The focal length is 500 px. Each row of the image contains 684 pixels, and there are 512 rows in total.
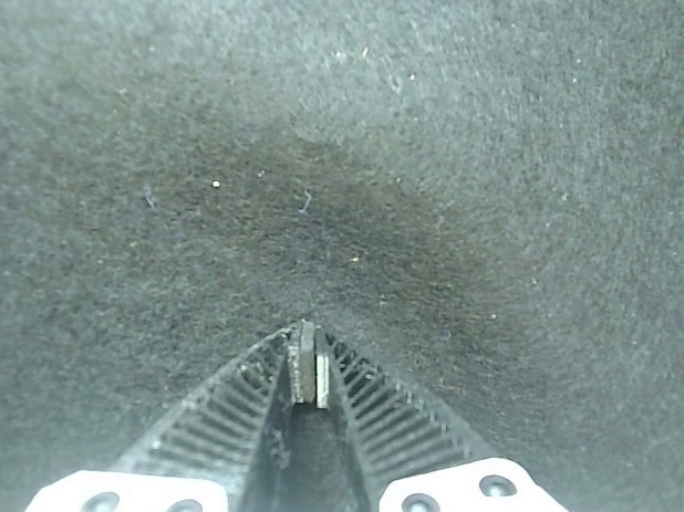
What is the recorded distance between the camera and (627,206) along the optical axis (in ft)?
0.458

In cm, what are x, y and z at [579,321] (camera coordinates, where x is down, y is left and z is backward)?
(1.8, -6.6, -13.7)

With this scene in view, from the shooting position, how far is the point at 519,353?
0.445ft

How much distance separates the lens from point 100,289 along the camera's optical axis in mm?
125

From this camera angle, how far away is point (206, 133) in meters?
0.126

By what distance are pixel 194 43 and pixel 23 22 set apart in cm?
3.8

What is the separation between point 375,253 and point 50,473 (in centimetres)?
9.6

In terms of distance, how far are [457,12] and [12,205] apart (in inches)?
4.66

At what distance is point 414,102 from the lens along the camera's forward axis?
0.427 ft

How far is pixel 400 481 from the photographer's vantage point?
0.077m

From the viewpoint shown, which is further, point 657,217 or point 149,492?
point 657,217

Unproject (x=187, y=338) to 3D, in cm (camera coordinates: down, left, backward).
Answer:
(2.1, 3.9, -12.9)

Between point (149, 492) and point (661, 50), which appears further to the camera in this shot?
point (661, 50)

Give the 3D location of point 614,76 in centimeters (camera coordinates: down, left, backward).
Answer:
(-5.0, -7.6, -13.8)

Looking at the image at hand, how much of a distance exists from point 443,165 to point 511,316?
0.045m

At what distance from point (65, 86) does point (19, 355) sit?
64mm

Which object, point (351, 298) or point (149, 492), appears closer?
point (149, 492)

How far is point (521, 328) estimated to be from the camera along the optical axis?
13.5 centimetres

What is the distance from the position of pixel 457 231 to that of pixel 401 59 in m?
0.047

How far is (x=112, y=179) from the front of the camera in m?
0.125

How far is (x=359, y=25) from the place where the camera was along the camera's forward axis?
0.127 meters
